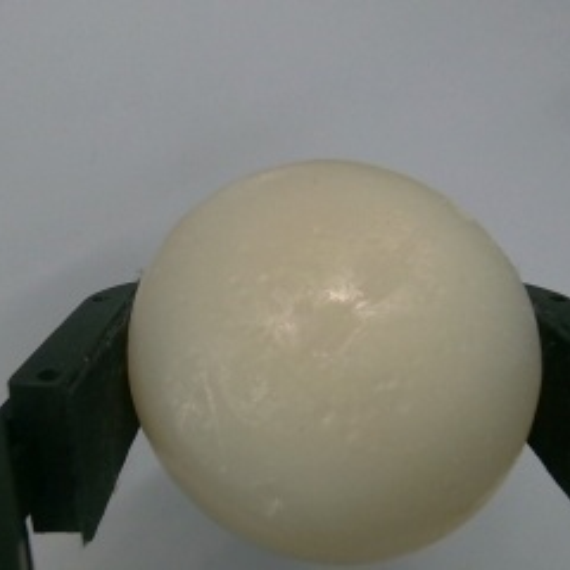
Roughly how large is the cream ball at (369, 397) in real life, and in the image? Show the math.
Actual size: about 6.1 cm
Endpoints: (188, 215), (478, 506)
Size in the image = sqrt((478 - 188)^2 + (506 - 215)^2) = 411 px
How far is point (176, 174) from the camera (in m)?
0.214
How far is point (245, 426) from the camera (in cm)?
6.8
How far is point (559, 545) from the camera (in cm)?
15.4
